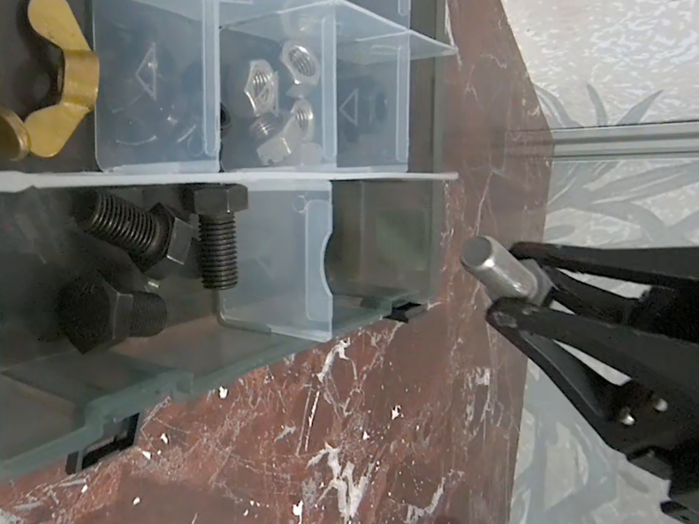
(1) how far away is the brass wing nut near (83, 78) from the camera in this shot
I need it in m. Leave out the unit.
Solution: 0.171
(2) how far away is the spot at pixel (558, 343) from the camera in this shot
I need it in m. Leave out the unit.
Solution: 0.310
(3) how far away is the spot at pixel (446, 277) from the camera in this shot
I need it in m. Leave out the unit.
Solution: 0.567
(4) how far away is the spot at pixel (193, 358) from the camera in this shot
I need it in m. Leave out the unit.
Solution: 0.210
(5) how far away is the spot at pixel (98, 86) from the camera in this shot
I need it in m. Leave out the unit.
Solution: 0.191
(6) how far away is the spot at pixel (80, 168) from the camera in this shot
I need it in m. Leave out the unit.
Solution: 0.189
